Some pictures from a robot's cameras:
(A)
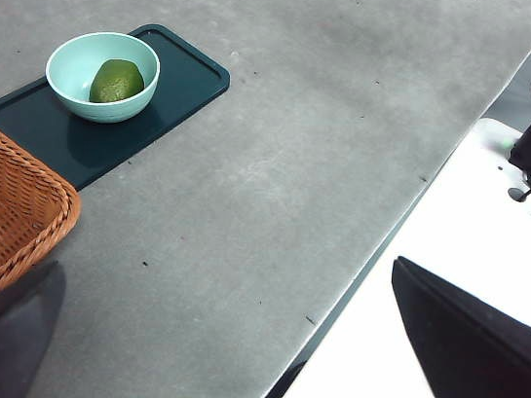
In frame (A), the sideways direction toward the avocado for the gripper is left.
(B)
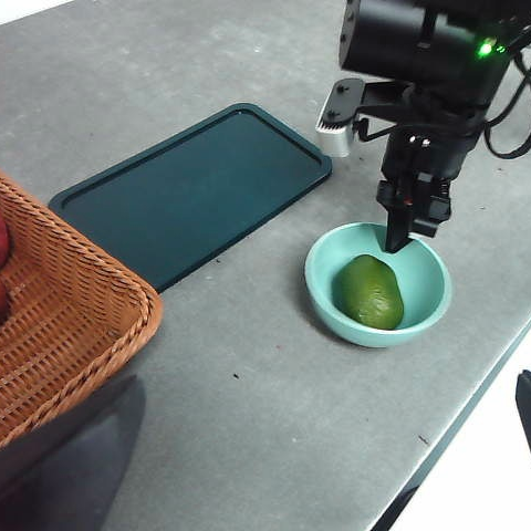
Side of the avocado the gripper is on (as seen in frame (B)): left
